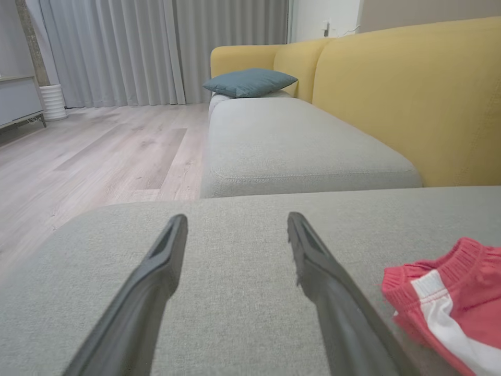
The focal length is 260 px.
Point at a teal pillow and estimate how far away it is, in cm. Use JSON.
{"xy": [250, 82], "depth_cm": 158.1}
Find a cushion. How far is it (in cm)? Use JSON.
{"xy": [285, 149], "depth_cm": 68.2}
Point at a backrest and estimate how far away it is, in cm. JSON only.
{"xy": [450, 87], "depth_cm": 58.5}
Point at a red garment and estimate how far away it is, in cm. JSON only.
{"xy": [480, 301], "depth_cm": 18.0}
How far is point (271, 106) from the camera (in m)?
1.230
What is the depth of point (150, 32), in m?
3.142
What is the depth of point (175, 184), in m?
1.336
